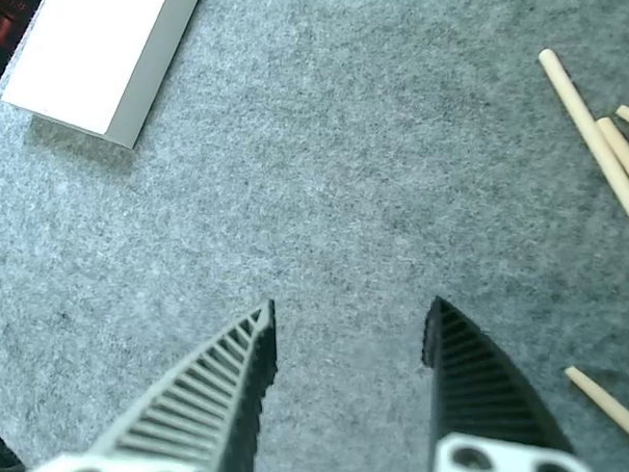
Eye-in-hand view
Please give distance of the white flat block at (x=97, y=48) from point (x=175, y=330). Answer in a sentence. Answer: Measured in 3D, the distance from the white flat block at (x=97, y=48) to point (x=175, y=330) is 0.169 meters.
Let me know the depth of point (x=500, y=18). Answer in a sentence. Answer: Seen from the camera, point (x=500, y=18) lies at a depth of 0.206 meters.
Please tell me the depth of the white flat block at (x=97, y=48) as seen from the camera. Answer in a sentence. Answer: The scene depth at the white flat block at (x=97, y=48) is 0.271 meters.
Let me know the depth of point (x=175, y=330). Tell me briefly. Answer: Point (x=175, y=330) lies at roughly 0.237 meters from the camera.
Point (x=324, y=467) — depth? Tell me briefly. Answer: Looking through the camera, point (x=324, y=467) is about 0.195 meters away.
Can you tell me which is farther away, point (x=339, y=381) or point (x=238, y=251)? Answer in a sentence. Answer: Checking point (x=339, y=381) against point (x=238, y=251), the farther from the camera turns out to be point (x=238, y=251).
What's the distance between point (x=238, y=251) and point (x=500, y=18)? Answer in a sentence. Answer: The direct distance between point (x=238, y=251) and point (x=500, y=18) works out to 0.159 meters.
